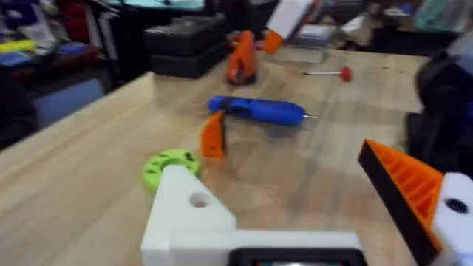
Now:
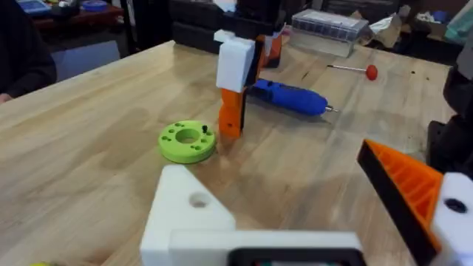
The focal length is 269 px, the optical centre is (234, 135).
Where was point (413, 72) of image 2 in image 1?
[385, 68]
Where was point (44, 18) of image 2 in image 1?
[25, 67]
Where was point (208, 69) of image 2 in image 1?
[188, 95]
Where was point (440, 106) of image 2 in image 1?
[413, 98]
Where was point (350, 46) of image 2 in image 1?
[323, 52]
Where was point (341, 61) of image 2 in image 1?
[316, 67]
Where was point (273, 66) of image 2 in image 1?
[251, 82]
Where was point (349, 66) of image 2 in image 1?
[324, 71]
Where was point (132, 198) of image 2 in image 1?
[122, 237]
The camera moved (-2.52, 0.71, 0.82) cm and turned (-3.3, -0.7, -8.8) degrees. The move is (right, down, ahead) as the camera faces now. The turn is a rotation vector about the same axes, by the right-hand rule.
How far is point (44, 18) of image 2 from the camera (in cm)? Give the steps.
Match in image 1: (25, 67)
Lens distortion: small
Without the rotation = (25, 67) rotated by (3.3, 0.7, 8.8) degrees = (40, 20)
Disparity in x = 40 − 44 = -4 px, too small to triangulate
Depth ≈ 121.8 cm
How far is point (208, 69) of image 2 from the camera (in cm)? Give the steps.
Match in image 1: (188, 95)
Lens distortion: small
Without the rotation = (188, 95) rotated by (3.3, 0.7, 8.8) degrees = (199, 73)
Disparity in x = 199 − 208 = -9 px, too small to triangulate
Depth ≈ 66.9 cm
